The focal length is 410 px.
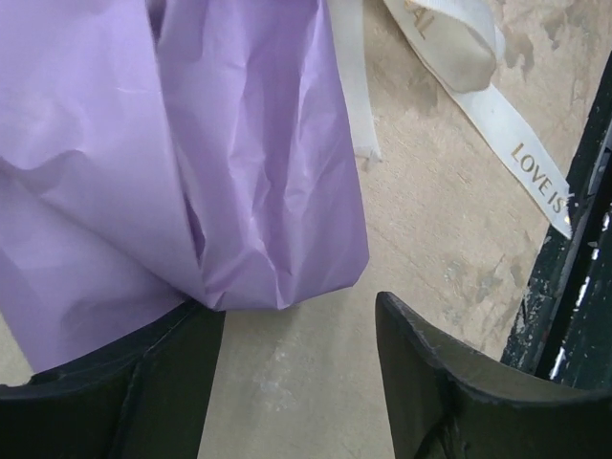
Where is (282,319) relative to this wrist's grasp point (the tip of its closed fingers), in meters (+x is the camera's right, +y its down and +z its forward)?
(-0.008, 0.015, 0.034)

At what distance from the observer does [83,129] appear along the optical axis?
0.325 feet

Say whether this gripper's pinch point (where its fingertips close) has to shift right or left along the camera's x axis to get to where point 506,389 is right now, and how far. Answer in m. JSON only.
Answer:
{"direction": "right", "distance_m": 0.035}

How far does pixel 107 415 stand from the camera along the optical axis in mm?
67

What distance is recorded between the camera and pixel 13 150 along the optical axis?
0.098 metres

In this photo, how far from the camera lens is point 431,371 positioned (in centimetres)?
7.8

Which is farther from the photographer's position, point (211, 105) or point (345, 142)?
point (345, 142)

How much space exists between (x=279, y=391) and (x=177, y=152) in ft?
0.396

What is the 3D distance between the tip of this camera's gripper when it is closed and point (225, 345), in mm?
48

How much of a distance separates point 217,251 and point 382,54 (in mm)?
130

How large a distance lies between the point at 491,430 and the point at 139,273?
0.343 feet

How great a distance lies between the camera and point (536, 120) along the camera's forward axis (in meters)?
0.224

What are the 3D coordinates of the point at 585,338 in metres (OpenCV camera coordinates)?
(0.171, 0.067, 0.244)

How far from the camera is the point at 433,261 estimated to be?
207mm

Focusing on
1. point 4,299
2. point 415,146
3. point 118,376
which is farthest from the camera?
point 415,146

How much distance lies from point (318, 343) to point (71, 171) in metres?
0.127

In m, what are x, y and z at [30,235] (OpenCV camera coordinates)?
(-0.075, 0.002, 0.114)

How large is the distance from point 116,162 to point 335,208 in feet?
0.215

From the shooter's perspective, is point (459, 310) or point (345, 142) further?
point (459, 310)

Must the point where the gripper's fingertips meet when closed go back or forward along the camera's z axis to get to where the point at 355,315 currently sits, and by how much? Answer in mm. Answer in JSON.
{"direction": "forward", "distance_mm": 46}

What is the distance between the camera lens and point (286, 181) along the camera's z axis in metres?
0.123

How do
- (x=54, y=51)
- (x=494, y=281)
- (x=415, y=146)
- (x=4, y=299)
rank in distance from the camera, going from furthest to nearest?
(x=494, y=281) > (x=415, y=146) > (x=4, y=299) > (x=54, y=51)

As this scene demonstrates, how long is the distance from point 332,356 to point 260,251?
93mm

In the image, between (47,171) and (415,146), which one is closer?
(47,171)

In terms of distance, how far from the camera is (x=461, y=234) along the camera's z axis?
0.212 meters

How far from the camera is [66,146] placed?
99mm

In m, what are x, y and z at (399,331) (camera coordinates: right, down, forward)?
(0.024, 0.026, 0.105)
